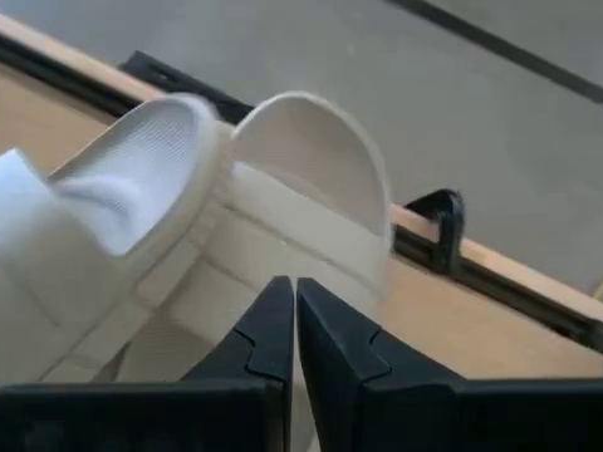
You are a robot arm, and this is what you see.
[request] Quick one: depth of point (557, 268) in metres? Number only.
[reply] 1.39
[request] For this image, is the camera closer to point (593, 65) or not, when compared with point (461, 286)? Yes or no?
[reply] no
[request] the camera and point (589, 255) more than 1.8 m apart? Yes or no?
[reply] no
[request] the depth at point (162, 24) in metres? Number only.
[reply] 1.29
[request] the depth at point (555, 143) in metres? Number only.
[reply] 1.50
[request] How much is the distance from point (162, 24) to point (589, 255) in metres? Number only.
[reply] 1.59
